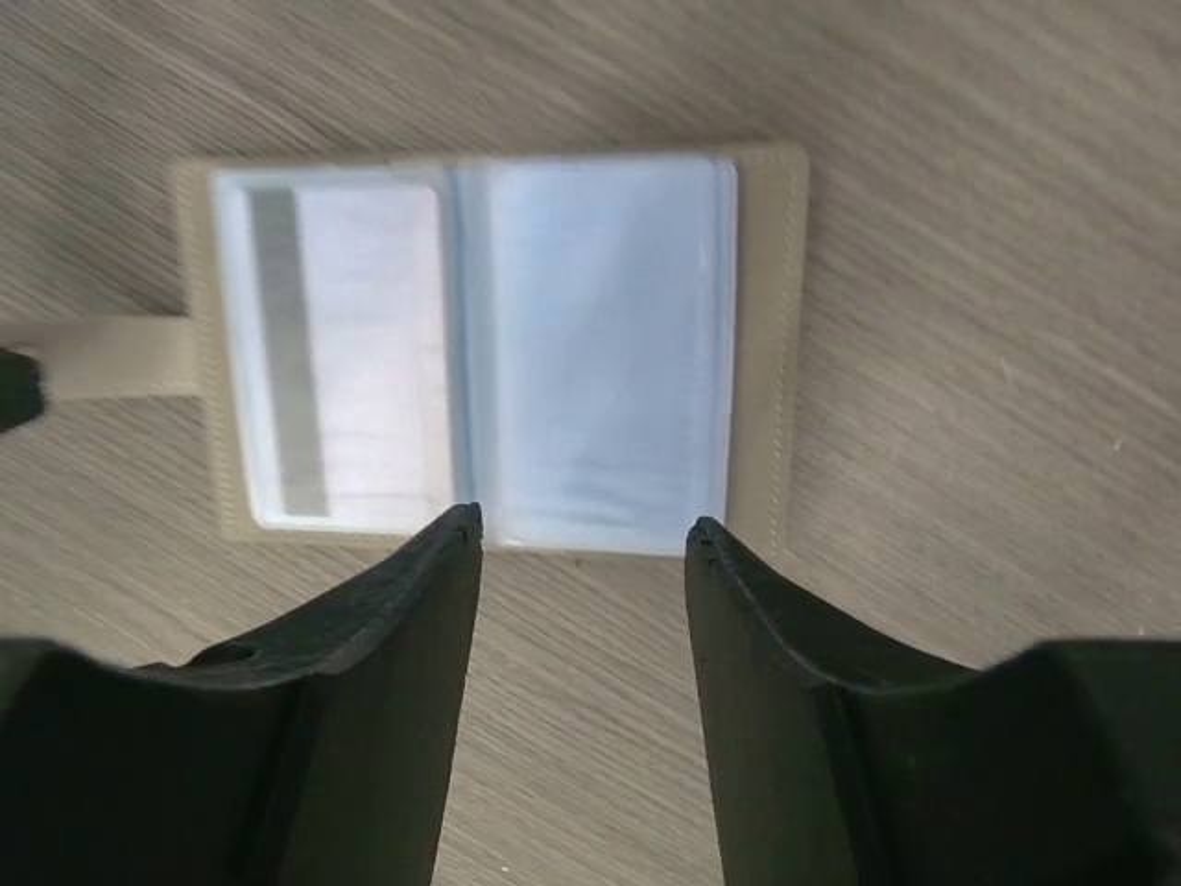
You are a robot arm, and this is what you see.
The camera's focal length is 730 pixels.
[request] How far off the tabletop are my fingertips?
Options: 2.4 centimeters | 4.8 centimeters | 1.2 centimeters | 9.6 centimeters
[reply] 4.8 centimeters
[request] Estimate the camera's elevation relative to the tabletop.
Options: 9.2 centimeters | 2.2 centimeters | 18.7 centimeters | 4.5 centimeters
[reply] 18.7 centimeters
